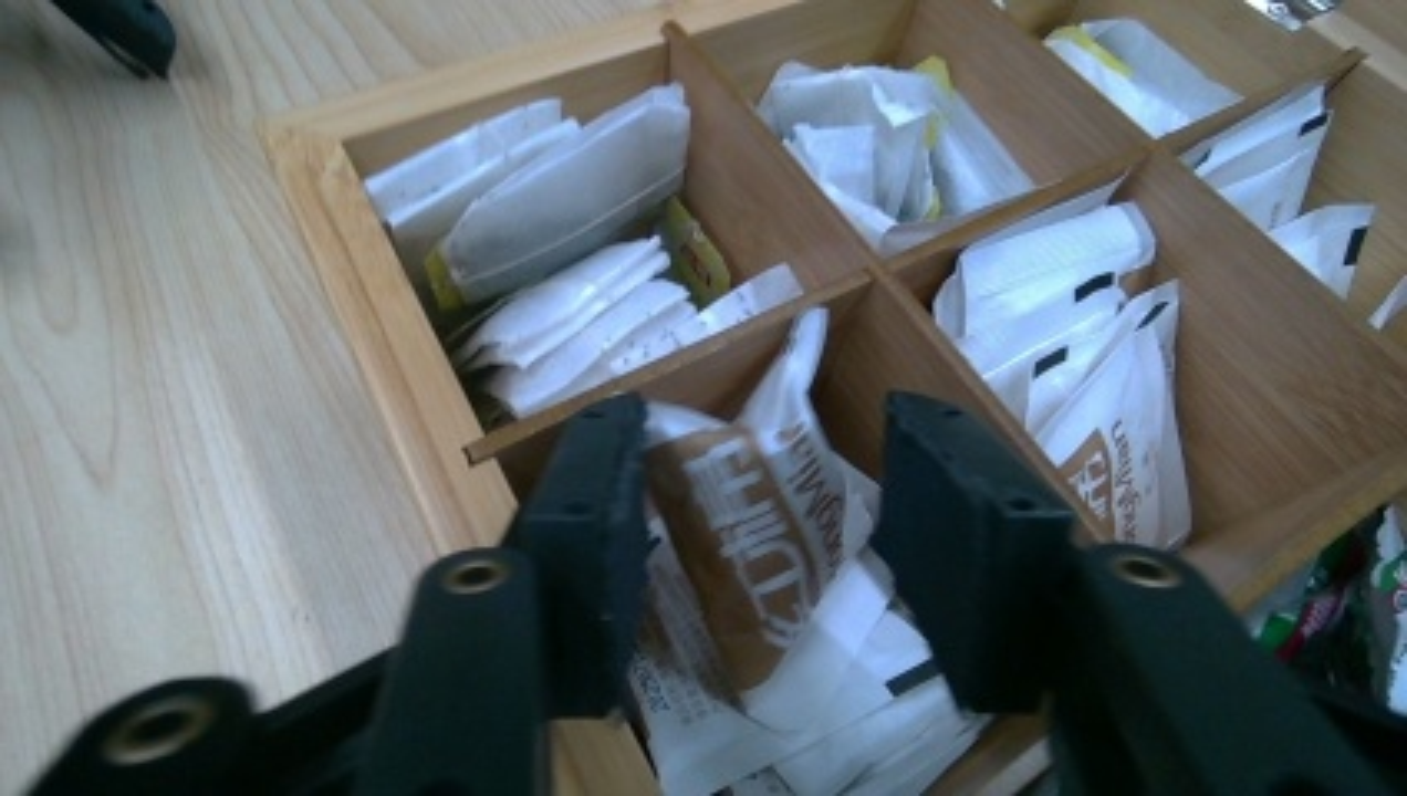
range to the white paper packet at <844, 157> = 15.2 centimetres
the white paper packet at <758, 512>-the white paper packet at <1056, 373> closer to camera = the white paper packet at <758, 512>
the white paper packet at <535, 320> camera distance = 13.5 centimetres
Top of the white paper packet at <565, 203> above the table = 7.3 centimetres
